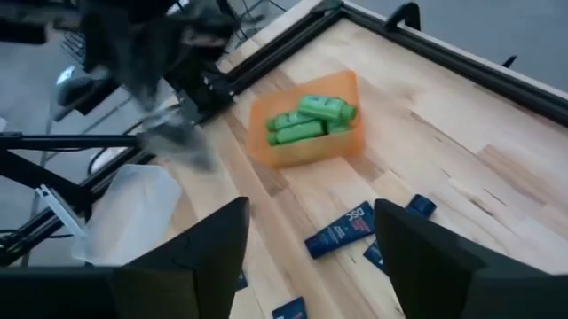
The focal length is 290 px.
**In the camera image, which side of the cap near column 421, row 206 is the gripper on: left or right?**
left

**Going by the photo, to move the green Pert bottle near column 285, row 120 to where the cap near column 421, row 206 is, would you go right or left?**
right

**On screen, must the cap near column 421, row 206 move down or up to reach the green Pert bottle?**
up

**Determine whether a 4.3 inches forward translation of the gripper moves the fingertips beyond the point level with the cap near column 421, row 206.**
no

